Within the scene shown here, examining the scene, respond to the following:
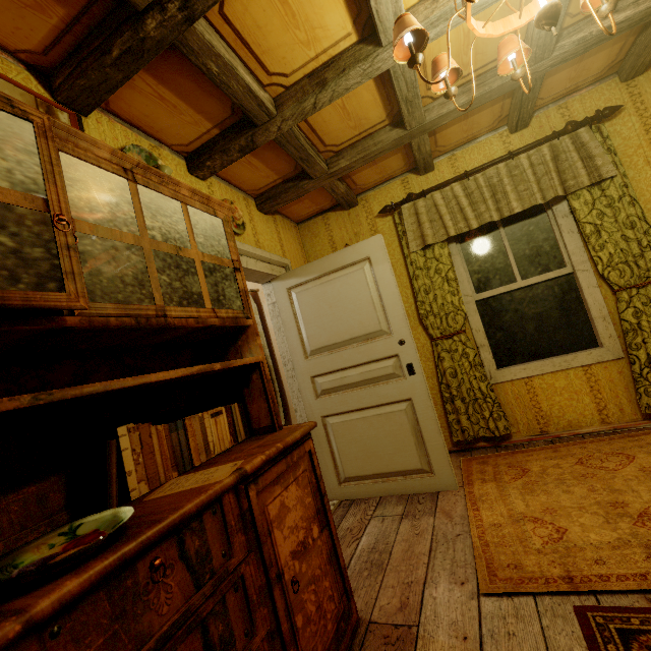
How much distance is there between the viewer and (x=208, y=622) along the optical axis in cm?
89

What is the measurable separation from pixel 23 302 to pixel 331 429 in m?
2.44

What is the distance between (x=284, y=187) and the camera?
9.91 ft

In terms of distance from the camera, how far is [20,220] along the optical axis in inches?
33.1

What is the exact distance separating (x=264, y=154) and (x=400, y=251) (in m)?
1.66

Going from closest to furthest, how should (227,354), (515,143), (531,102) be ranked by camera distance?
(227,354) → (531,102) → (515,143)

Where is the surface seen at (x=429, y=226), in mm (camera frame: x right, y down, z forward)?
(1023, -973, 3193)

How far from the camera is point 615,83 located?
276cm

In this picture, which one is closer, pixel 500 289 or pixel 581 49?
pixel 581 49

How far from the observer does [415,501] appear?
8.29 ft

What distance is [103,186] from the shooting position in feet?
3.79

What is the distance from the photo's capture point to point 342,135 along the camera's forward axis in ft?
8.54

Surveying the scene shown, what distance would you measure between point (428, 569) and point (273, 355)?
2.80m

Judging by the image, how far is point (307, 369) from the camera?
2961mm

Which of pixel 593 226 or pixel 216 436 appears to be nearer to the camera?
pixel 216 436

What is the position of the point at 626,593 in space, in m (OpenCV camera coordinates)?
(1.23, 1.10, 1.33)

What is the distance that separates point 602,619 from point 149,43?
119 inches

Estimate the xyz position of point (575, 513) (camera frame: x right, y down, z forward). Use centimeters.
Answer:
(144, 108, 187)

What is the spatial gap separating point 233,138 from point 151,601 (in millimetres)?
2397

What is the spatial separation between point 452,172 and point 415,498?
3042 mm

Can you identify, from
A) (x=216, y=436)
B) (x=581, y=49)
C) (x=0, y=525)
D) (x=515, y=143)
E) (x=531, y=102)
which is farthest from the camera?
(x=515, y=143)

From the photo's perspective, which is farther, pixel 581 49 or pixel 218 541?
pixel 581 49

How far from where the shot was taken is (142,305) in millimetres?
1151
